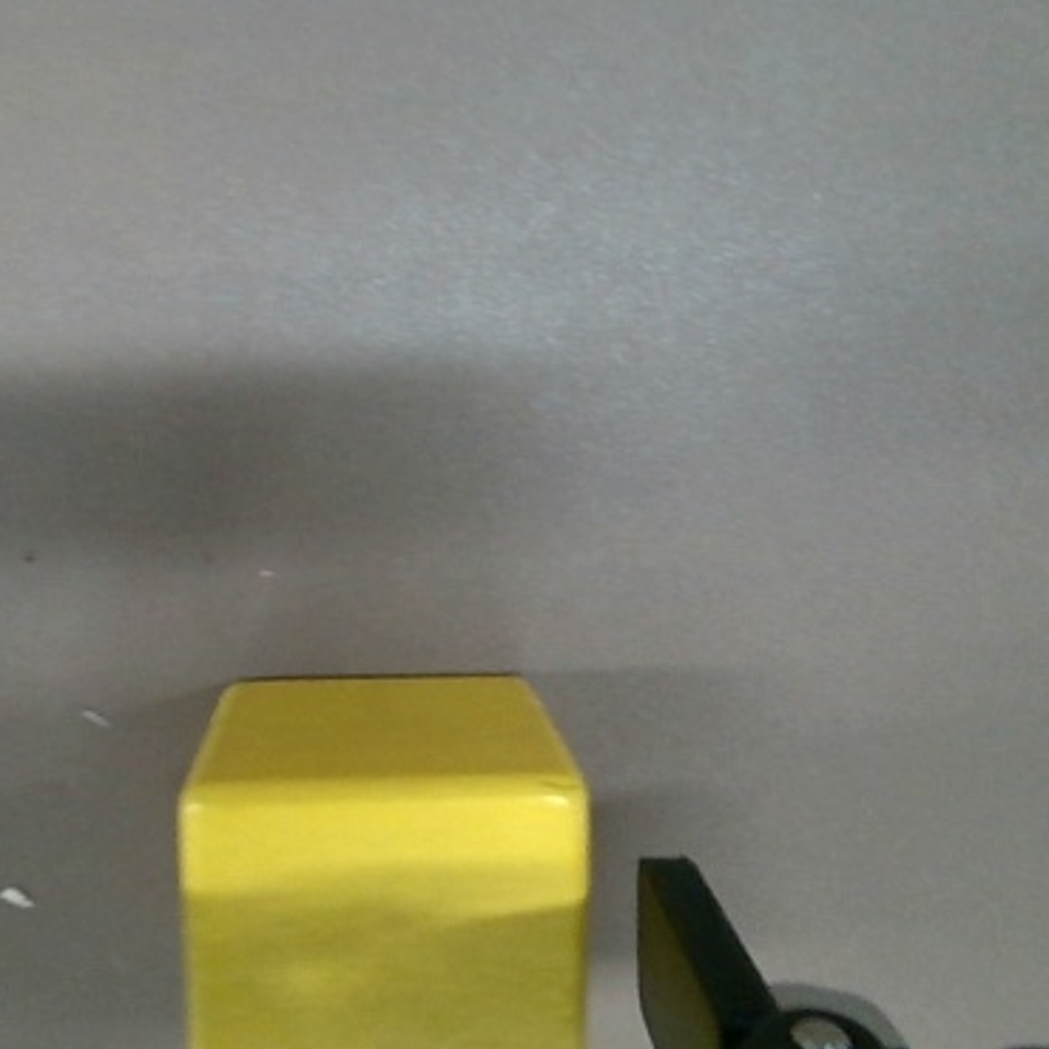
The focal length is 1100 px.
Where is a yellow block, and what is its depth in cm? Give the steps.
Position in the image: (385, 831)
Edge pixels: (185, 921), (583, 911)
Size in the image = √((583 − 185)² + (921 − 911)²) = 398 px
True size ≈ 4.8 cm
Distance = focal length × true size / size in the image = 1100 × 4.8 / 398 = 13.3 cm
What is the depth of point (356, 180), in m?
0.17
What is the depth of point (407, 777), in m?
0.14
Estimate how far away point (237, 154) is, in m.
0.17
